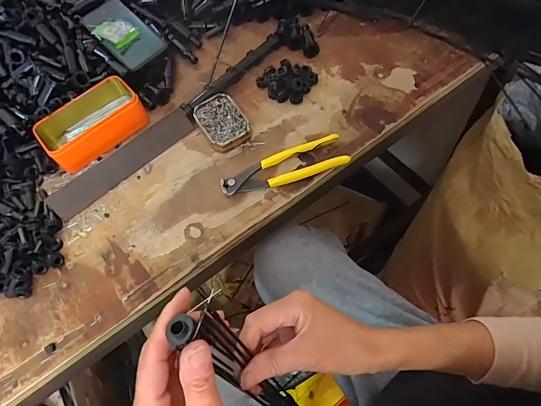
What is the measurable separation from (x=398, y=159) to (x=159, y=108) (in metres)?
0.734

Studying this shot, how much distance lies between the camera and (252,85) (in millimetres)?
568

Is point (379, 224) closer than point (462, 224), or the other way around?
point (462, 224)

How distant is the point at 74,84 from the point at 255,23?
0.992 ft

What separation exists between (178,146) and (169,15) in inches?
10.01

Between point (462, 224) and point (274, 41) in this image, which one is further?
point (462, 224)

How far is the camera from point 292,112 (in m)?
0.533

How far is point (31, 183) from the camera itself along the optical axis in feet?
1.705

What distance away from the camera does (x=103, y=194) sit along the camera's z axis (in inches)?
20.00

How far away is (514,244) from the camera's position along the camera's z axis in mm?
552

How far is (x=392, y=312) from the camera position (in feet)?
1.587

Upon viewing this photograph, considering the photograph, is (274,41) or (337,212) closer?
(274,41)

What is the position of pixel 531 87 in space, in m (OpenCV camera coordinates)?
(0.378, -0.167, 0.549)

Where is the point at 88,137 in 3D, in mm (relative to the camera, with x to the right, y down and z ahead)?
(-253, -90, 517)

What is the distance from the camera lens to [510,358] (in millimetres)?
338

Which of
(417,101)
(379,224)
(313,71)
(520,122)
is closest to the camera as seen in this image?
(417,101)

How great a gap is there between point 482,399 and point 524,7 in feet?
1.724

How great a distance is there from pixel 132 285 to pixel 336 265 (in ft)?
0.849

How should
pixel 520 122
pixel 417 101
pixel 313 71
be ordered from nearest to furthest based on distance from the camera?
pixel 417 101, pixel 313 71, pixel 520 122

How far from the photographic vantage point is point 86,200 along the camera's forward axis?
19.75 inches

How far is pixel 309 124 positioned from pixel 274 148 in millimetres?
60

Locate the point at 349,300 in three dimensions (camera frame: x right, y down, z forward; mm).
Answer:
(100, 123, 476)

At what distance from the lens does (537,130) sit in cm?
61.3
